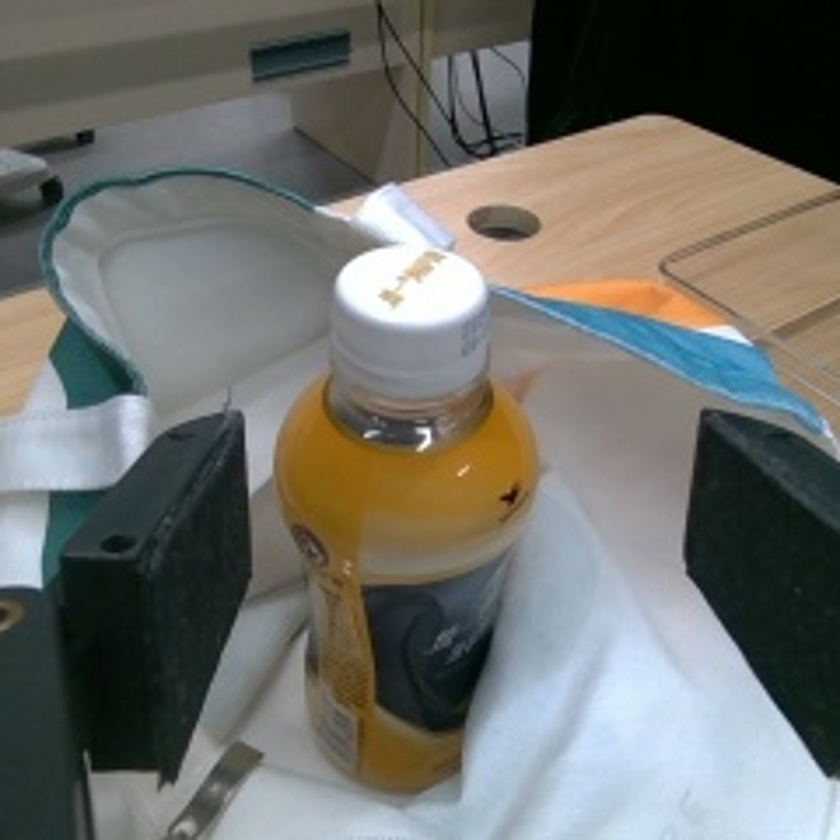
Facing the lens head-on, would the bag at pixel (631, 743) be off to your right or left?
left

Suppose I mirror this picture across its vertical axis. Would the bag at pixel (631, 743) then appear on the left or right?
left

